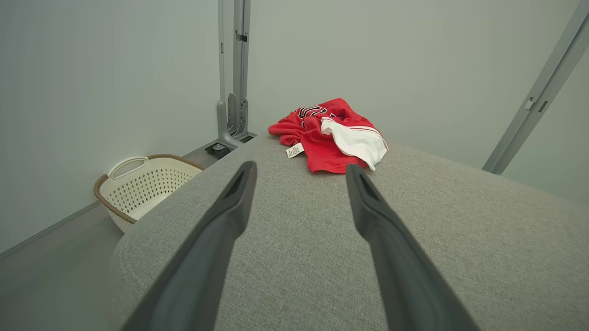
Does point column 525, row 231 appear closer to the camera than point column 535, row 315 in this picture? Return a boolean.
False
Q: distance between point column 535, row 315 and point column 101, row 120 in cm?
Around 73.2 cm.
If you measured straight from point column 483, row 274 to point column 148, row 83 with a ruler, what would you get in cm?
Around 70.2 cm.
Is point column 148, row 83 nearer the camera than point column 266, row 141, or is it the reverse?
Point column 266, row 141.
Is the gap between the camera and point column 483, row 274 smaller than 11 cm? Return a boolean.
False
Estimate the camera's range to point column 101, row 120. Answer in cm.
Around 47.2 cm.
